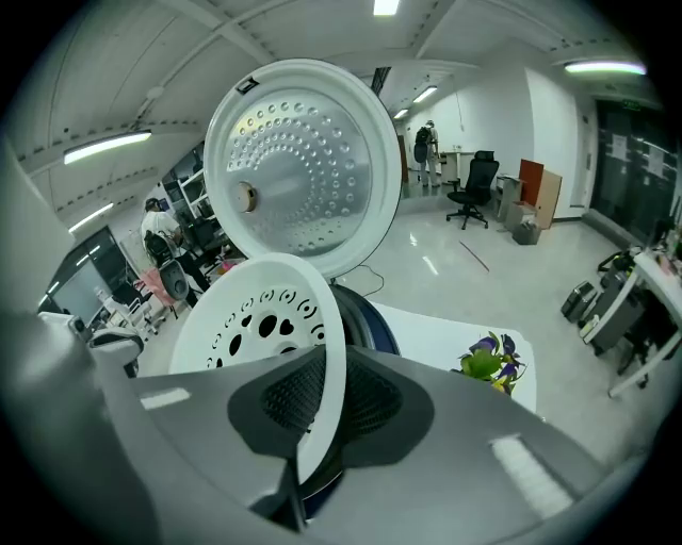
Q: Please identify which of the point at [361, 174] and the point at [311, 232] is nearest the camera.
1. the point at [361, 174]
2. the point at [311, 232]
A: 1.
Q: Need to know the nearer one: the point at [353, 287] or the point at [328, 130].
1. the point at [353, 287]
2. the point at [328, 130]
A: 2.
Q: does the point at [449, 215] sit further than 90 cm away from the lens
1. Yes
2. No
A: 1.
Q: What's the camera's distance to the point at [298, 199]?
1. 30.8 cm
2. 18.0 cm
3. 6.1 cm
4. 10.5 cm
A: 2.
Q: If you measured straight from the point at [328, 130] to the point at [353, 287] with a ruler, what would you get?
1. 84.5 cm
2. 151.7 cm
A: 2.
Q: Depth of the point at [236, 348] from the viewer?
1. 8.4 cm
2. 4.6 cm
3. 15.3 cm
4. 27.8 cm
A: 3.
